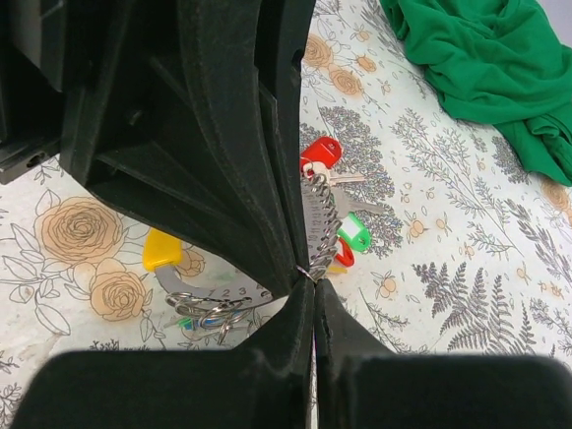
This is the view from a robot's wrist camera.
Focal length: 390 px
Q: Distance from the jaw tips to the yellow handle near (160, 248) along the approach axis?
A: approximately 33 mm
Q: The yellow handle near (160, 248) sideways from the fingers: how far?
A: left by 74 mm
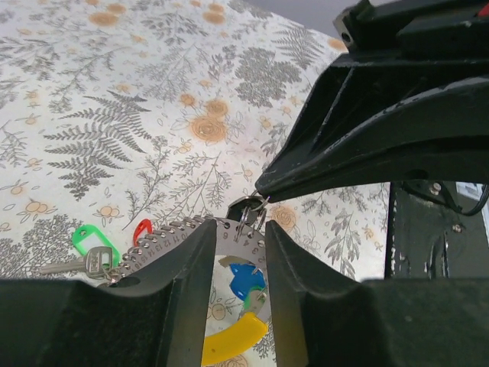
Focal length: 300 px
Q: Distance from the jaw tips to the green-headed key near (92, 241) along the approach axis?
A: approximately 43 mm
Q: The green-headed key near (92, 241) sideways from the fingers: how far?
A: left by 126 mm
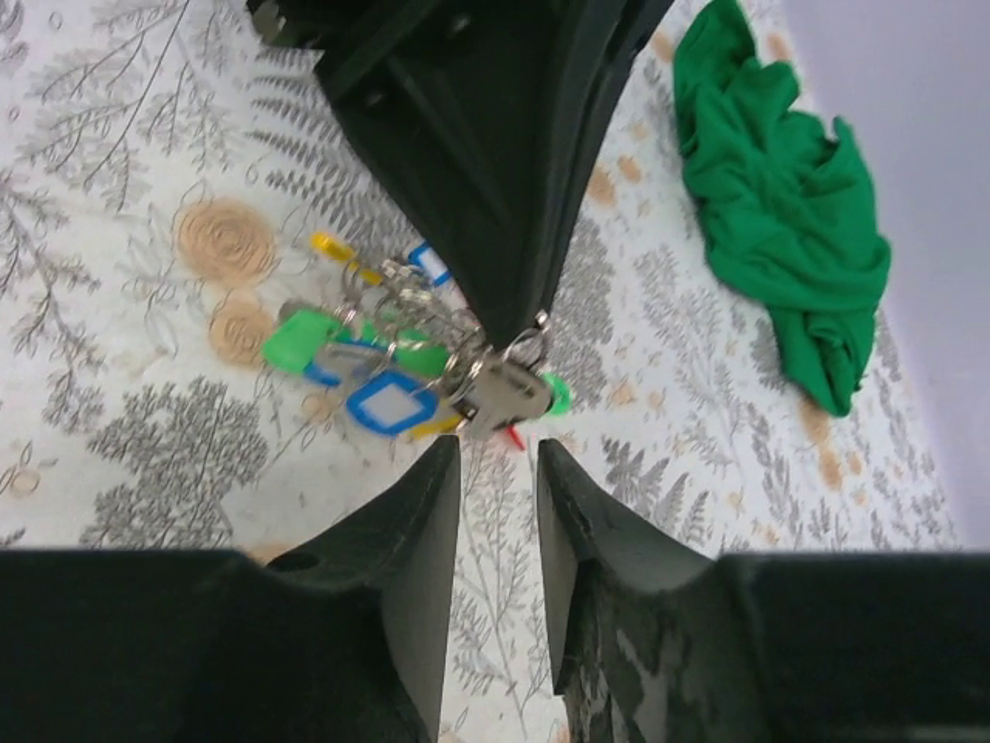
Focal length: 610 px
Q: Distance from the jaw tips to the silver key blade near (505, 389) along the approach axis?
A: approximately 28 mm
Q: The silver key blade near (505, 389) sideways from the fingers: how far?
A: right by 2 mm
